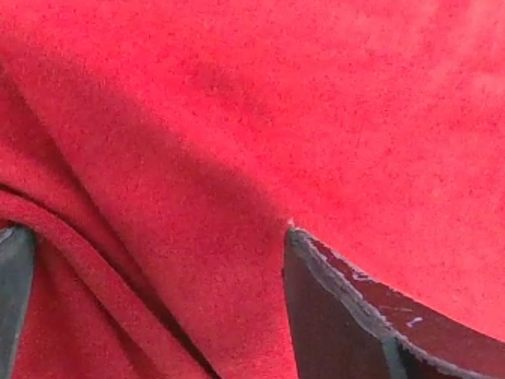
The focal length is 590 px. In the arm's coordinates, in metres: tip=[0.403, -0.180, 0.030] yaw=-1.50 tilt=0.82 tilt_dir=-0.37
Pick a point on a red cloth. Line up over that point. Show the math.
Red cloth: at (142, 33)
Spot straight below the gripper: (129, 221)
Error right in the image ≈ 0.004 m
Error up in the image ≈ 0.053 m
Image right, in the arm's axes = (cos(yaw), sin(yaw)) = (cos(-1.50), sin(-1.50)) = (0.071, -0.997)
Image up, in the arm's axes = (-sin(yaw), cos(yaw)) = (0.997, 0.071)
Move = error right × image right + error up × image up = 0.004 × (0.071, -0.997) + 0.053 × (0.997, 0.071) = (0.053, 0.000) m
New position = tip + move = (0.403, -0.180) + (0.053, 0.000) = (0.456, -0.180) m
Length of the move = √(0.053² + 0.000²) = 0.053 m
Lined up before the move (within 0.02 m)? 0.053 ≥ 0.02, so no
